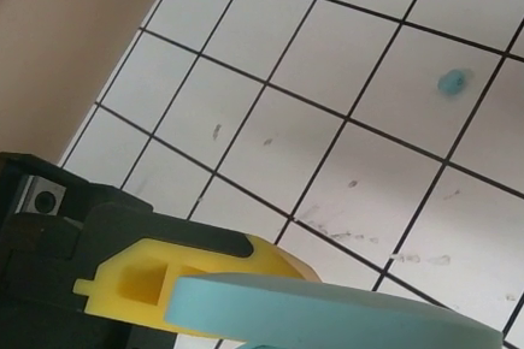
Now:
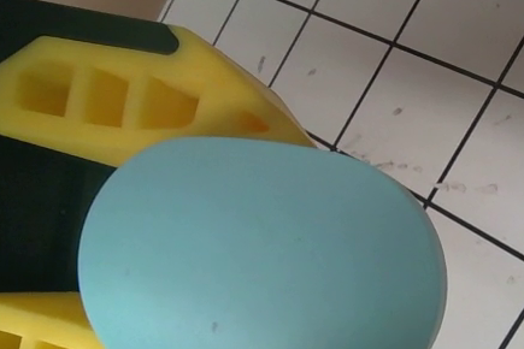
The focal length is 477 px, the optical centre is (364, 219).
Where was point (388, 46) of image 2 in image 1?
[342, 120]
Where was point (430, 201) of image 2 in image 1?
[387, 271]
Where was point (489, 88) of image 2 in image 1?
[438, 164]
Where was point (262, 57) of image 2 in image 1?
[217, 124]
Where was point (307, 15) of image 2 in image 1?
[263, 86]
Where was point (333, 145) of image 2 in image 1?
[290, 214]
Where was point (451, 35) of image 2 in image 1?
[401, 113]
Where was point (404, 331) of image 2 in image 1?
moved
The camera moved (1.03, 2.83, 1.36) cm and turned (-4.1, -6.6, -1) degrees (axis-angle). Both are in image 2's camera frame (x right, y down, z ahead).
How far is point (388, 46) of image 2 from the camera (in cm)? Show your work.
In image 1: (342, 120)
Lens distortion: small
With the camera's turn undone = (342, 120) rotated by (4.1, 6.6, 1) degrees = (399, 84)
Disparity in y = 84 - 46 = 38 px
Pixels from centre = 84 - 219 = -135 px
Depth = (focal length * move down - pixels from centre * move ahead) / disparity = (477 * 2.83 - (-135) * 1.36) / 38 = (1349.91 - (-183.6)) / 38 = 1533.51 / 38 = 40.4 cm
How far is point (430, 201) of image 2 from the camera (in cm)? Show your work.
In image 1: (387, 271)
Lens distortion: small
With the camera's turn undone = (387, 271) rotated by (4.1, 6.6, 1) degrees = (442, 238)
Disparity in y = 238 - 201 = 37 px
Pixels from centre = 238 - 219 = 19 px
Depth = (focal length * move down - pixels from centre * move ahead) / disparity = (477 * 2.83 - 19 * 1.36) / 37 = (1349.91 - 25.84) / 37 = 1324.07 / 37 = 35.8 cm
